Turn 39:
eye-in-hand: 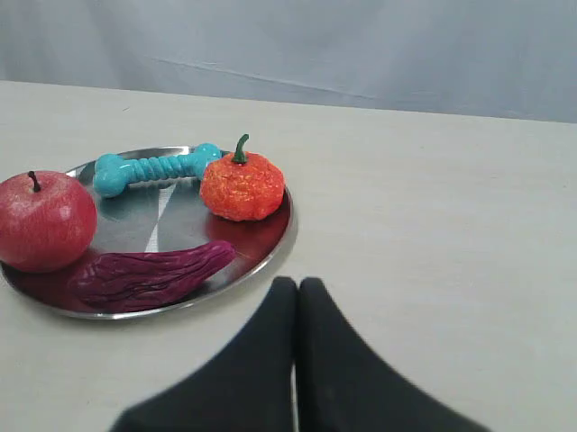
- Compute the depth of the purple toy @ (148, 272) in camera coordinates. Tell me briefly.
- Depth: 34.8 centimetres.
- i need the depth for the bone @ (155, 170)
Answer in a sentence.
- The bone @ (155, 170) sits about 47.8 centimetres away.
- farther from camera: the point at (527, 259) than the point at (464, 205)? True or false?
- False
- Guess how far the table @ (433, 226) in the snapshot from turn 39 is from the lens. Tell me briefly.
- Somewhere near 43.4 centimetres.
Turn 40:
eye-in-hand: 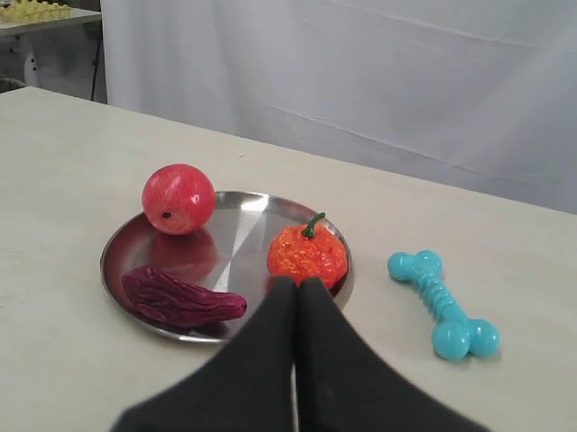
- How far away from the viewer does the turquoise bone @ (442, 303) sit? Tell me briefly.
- Approximately 41.6 centimetres.
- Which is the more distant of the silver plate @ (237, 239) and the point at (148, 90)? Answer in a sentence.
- My answer is the point at (148, 90).
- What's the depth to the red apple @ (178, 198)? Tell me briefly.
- Close to 48.2 centimetres.
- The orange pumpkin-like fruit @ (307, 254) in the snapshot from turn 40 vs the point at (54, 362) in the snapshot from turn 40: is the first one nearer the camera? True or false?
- False
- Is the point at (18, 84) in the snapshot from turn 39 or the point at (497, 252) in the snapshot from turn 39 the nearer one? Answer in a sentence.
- Pretty sure it's the point at (497, 252) in the snapshot from turn 39.
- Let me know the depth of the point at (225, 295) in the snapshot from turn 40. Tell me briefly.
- 39.3 centimetres or so.
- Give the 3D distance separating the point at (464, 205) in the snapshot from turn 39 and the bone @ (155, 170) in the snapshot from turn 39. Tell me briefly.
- 32.7 centimetres
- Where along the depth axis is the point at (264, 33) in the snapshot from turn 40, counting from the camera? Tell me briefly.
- Approximately 111.0 centimetres.
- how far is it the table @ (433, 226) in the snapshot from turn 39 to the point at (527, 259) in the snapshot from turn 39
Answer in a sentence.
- It comes to 8.4 centimetres.
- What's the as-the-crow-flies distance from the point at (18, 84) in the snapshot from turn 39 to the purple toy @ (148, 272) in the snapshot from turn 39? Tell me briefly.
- Roughly 60.2 centimetres.
